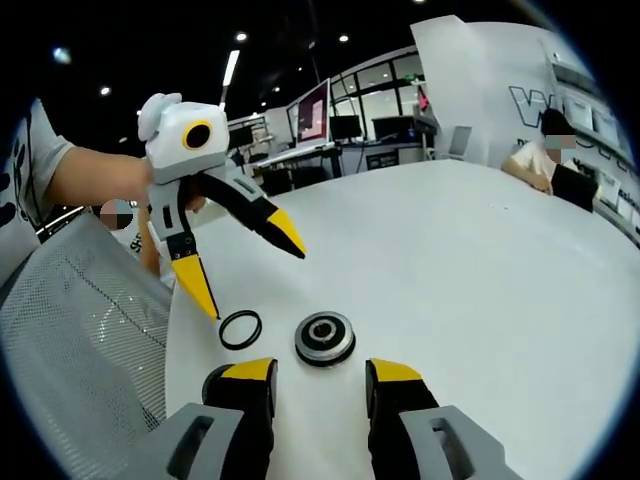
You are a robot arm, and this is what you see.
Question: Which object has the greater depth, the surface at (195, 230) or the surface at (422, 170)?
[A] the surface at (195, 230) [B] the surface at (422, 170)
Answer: [B] the surface at (422, 170)

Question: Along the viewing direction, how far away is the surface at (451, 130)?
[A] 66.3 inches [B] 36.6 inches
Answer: [A] 66.3 inches

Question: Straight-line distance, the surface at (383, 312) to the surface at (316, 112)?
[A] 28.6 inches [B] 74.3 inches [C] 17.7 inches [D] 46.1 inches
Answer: [A] 28.6 inches

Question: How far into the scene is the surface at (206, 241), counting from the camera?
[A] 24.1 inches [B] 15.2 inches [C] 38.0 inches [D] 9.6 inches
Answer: [B] 15.2 inches

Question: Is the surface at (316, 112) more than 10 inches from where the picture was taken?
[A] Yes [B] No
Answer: [A] Yes

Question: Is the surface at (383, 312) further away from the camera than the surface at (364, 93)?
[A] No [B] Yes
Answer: [A] No

